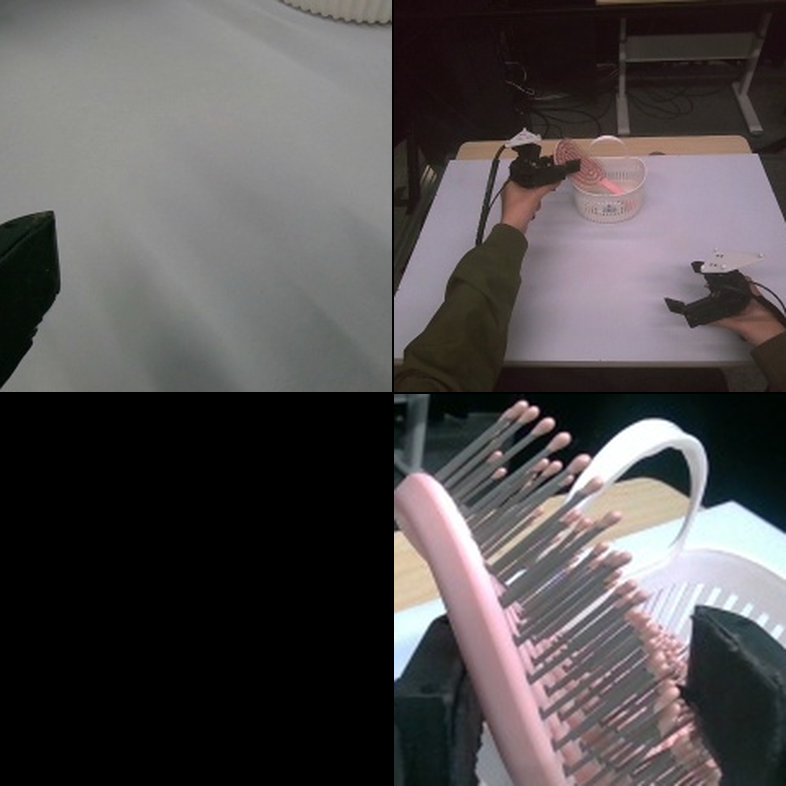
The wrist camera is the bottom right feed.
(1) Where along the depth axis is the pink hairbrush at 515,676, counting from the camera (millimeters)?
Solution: approx. 76 mm
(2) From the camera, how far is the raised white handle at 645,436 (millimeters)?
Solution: approx. 152 mm
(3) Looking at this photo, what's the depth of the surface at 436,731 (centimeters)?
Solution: approx. 7.0 cm
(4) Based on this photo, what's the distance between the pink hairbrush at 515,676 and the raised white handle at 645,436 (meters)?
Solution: approx. 0.099 m
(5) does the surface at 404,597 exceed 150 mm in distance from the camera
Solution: yes
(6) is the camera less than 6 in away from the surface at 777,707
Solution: yes
